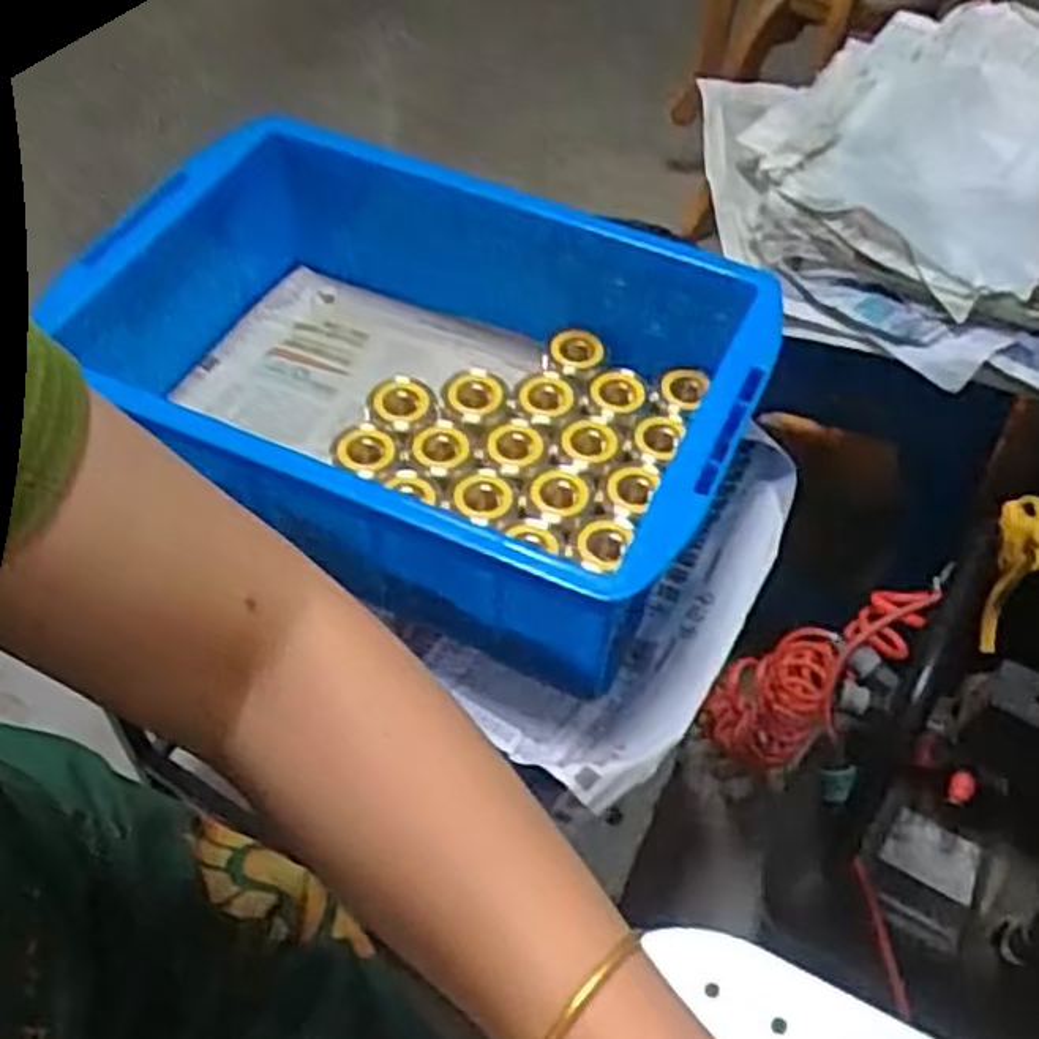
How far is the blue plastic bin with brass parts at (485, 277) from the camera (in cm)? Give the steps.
Edges: (93, 243), (707, 517)
Real size ≈ 37.6 cm
Size in the image = √((707 - 93)² + (517 - 243)²) = 672 px
Focal length ≈ 1060 px
Depth = focal length × real size / size in the image = 1060 × 37.6 / 672 = 59.3 cm
